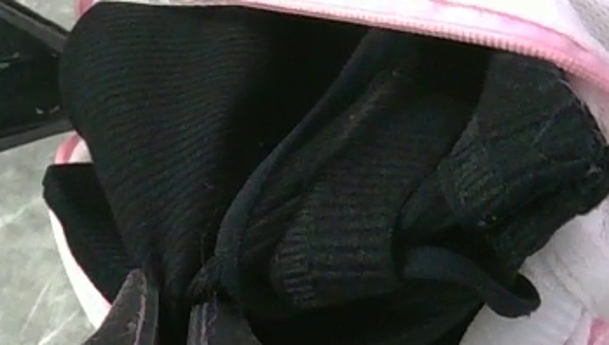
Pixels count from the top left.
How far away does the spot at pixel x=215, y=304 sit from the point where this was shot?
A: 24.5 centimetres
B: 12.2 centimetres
B
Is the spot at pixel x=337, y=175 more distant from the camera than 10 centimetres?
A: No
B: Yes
B
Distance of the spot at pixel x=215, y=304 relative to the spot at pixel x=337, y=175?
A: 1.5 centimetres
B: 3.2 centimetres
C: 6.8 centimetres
B
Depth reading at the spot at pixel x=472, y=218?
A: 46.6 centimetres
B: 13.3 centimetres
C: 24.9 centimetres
B
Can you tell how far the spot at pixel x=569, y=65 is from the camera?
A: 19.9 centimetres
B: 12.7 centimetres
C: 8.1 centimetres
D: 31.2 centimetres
B
